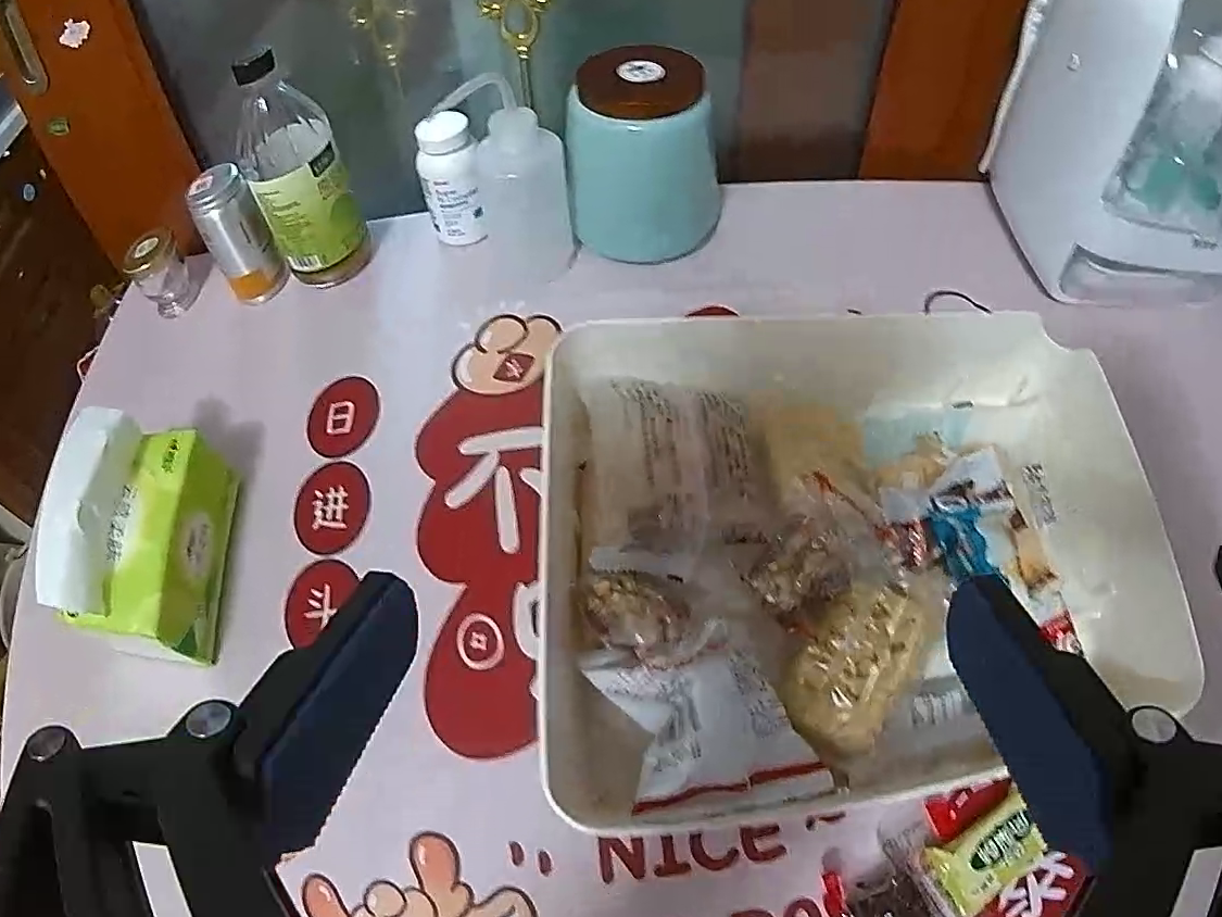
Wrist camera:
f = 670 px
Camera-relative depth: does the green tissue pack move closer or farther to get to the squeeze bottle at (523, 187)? farther
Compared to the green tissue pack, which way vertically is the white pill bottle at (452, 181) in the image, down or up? up
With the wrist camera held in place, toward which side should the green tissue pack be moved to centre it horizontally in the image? right
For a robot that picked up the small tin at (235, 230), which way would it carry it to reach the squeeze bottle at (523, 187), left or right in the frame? right
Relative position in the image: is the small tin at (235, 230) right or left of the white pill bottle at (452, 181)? left
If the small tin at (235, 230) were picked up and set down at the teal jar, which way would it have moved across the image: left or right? right
